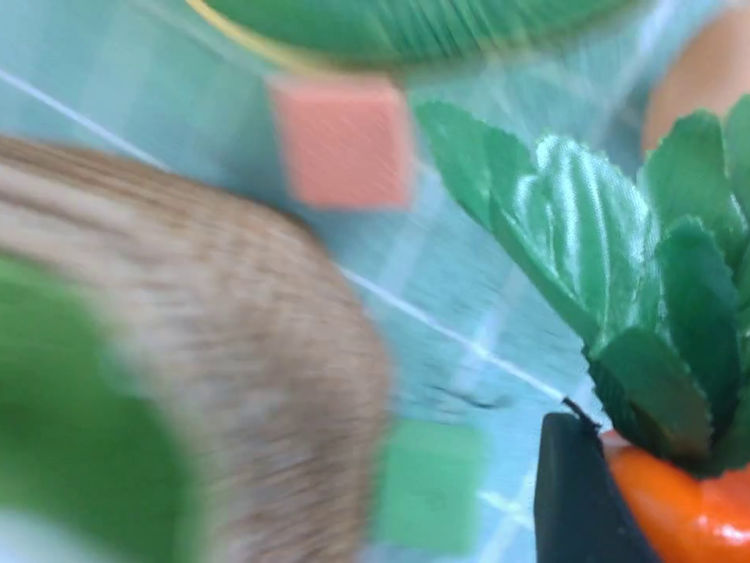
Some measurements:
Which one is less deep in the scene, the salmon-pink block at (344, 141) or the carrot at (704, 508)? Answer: the carrot
